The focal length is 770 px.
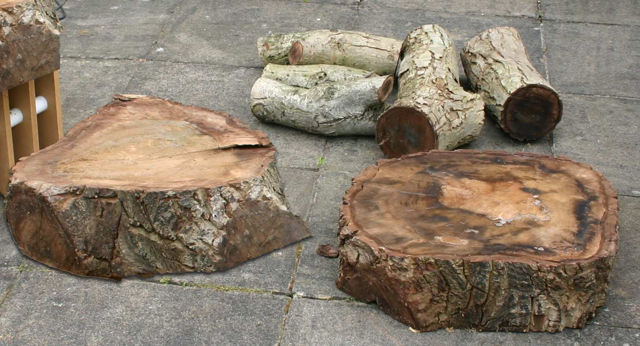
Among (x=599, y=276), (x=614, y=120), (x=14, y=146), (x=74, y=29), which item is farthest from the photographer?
(x=74, y=29)

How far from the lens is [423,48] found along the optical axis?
500 cm

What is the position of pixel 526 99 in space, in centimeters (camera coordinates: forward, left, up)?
(466, -125, 45)

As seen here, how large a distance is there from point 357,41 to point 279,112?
906 millimetres

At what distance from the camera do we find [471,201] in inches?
135

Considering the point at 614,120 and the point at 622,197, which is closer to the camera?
the point at 622,197

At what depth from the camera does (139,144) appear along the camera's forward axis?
378cm

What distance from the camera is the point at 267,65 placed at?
529 cm

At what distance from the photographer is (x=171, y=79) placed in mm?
5602

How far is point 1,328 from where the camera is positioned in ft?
10.7

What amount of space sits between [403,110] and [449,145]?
36 cm

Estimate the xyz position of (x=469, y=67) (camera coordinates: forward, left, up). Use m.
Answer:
(5.26, -1.02, 0.72)

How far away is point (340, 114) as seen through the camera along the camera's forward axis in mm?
4734

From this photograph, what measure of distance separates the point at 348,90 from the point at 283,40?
1.04 metres

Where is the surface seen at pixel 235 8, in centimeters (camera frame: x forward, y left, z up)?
(695, 76, 149)

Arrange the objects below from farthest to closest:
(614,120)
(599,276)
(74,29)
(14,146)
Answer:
1. (74,29)
2. (614,120)
3. (14,146)
4. (599,276)

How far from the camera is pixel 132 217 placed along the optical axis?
3.42 meters

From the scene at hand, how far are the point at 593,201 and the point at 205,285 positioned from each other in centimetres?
179

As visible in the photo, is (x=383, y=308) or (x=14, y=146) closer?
(x=383, y=308)

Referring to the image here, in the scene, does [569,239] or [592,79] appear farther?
[592,79]

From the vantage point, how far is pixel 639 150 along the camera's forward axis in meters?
4.83

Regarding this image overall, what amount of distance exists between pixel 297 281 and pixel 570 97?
2.87 m

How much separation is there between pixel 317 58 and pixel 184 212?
226 centimetres
